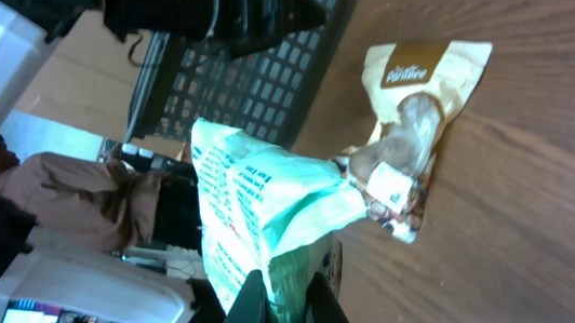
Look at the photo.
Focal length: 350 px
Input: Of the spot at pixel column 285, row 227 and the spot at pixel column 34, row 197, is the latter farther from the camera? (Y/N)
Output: Y
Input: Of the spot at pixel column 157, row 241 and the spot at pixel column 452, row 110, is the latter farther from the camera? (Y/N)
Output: N
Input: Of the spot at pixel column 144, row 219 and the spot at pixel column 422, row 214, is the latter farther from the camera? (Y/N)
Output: N
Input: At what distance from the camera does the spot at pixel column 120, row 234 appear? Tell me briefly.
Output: Looks like 1.54 m.
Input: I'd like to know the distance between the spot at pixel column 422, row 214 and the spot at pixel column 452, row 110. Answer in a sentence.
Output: I get 0.12 m.
